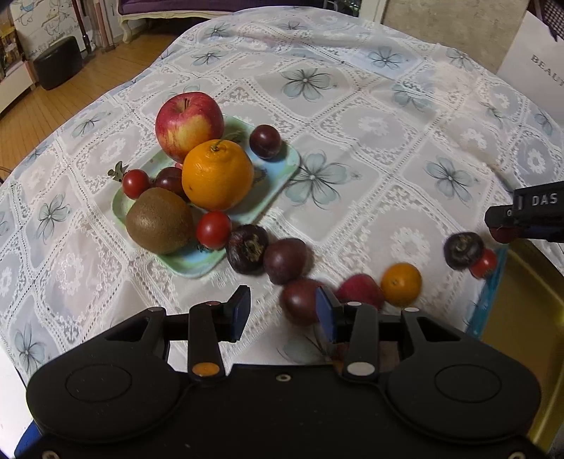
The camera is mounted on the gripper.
**Question:** What distance is the apple at pixel (189, 124) from the camera at? Not visible? Then just say 'not visible'.
**Answer:** 227 millimeters

**Question:** Where in the image do you see a kiwi, and how far from the camera (in millimetres)? Not visible? Then just say 'not visible'.
**Answer:** (159, 221), 203 millimeters

**Question:** Find a red fruit and give the pixel. Not visible? Then just say 'not visible'.
**Answer:** (361, 291)

**Question:** Is a tomato in the frame? Reply YES or NO.
**Answer:** YES

**Question:** What distance is the spot at pixel (471, 184) from the camera at?
**Answer:** 290 millimeters

